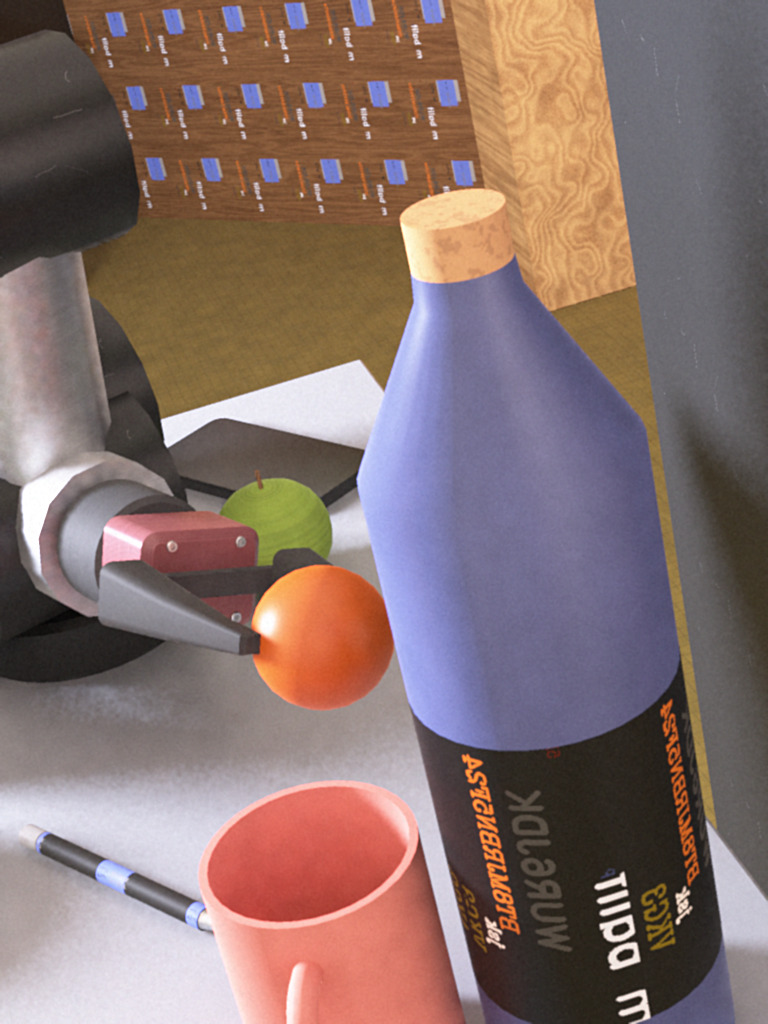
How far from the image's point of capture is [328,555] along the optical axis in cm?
97.5

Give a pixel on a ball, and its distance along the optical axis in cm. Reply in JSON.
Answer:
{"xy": [323, 637], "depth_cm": 69.4}

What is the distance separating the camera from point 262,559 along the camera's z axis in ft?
3.104

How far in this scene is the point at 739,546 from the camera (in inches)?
48.68

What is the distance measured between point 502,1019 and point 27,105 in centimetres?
43.4

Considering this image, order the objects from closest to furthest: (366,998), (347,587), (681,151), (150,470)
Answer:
(366,998) → (347,587) → (150,470) → (681,151)

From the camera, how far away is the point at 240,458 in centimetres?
111.5

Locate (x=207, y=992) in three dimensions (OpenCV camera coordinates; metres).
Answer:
(-0.069, 0.188, 0.716)

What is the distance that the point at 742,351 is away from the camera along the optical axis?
3.678ft

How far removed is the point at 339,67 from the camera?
4.023 metres

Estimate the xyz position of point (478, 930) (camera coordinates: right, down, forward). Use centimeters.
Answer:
(3.1, 13.8, 60.7)

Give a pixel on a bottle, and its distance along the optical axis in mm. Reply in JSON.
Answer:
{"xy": [539, 647], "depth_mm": 531}

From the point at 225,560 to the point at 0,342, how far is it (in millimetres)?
147

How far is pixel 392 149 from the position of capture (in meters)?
4.055

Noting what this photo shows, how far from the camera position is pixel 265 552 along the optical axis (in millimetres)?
945

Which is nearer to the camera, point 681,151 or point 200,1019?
point 200,1019

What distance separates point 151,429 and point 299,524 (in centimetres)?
9.6

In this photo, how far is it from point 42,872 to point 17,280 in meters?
0.263

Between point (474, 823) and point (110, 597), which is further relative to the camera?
point (110, 597)
